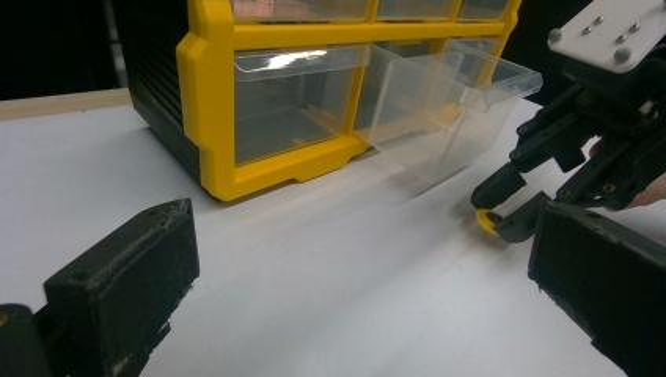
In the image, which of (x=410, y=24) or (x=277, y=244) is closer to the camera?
(x=277, y=244)

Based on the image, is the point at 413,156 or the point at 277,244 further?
the point at 413,156

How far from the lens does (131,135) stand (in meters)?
0.299

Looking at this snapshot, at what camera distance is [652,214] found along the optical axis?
1.104ft

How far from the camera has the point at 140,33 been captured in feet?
0.798

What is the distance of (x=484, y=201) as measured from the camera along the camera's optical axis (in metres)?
0.261

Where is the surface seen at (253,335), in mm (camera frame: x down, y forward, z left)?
(75, 175, 41)

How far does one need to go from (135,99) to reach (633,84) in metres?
0.365

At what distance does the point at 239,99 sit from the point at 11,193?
0.539 ft

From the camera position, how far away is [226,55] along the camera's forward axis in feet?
0.602

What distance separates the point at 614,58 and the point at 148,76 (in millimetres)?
300

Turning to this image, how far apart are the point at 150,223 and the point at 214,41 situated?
131mm

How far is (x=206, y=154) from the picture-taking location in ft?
0.702

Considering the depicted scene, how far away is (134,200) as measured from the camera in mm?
238

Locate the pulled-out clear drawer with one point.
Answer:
(448, 110)

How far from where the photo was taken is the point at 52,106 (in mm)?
317

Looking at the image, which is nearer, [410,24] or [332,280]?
[332,280]

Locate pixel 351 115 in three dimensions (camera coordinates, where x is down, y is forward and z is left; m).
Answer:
(-0.064, 0.299, -0.016)
